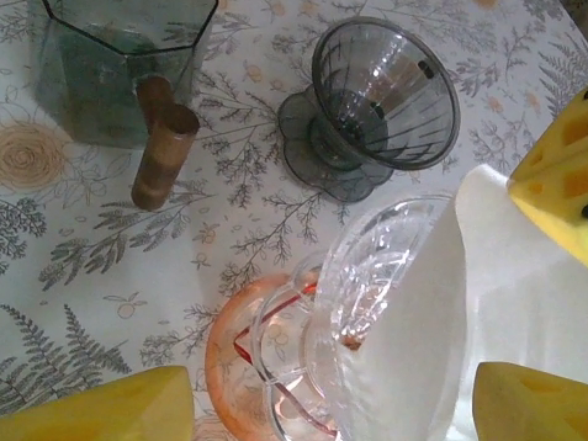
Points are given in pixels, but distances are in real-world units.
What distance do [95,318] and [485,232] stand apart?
207mm

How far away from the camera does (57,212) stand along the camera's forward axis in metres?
0.275

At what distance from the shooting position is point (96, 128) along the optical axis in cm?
27.5

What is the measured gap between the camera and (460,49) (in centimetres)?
45.7

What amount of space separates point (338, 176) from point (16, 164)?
197 mm

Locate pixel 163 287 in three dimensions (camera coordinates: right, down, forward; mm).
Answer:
(-76, 39, 285)

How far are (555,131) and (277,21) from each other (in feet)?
0.934

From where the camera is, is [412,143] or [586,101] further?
[412,143]

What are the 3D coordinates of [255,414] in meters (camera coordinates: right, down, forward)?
(-0.022, 0.112, 0.281)

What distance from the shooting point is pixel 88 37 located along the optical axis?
0.692 feet

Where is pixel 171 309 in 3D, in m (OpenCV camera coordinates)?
(-0.070, 0.052, 0.283)

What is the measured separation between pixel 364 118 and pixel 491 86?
188 millimetres

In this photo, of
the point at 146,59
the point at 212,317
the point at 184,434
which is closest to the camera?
the point at 184,434

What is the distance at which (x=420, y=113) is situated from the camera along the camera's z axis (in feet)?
1.067

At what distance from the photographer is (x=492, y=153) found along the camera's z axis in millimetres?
430

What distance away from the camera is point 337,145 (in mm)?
305

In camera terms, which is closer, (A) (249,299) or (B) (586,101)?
(B) (586,101)

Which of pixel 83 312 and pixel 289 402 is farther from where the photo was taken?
pixel 83 312

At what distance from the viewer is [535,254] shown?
16.8cm

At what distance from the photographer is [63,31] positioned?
21.1cm

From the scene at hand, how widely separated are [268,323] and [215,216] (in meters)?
0.119

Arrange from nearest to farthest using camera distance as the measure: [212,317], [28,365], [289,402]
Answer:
[289,402] < [28,365] < [212,317]
